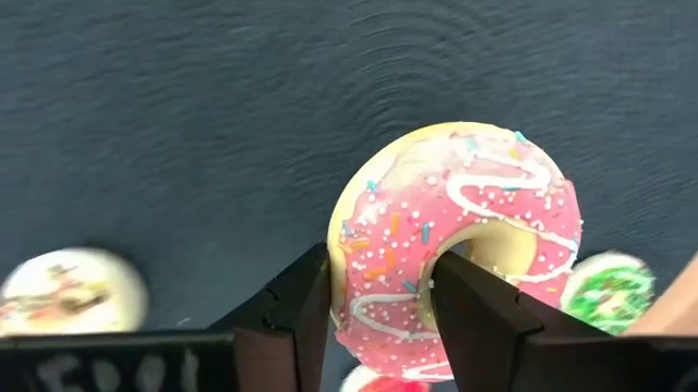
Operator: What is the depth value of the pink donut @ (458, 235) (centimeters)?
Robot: 9.2 cm
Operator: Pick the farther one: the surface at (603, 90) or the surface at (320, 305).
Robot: the surface at (603, 90)
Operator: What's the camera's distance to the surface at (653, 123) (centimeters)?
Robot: 16.8 cm
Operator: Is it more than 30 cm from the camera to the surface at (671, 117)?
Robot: no
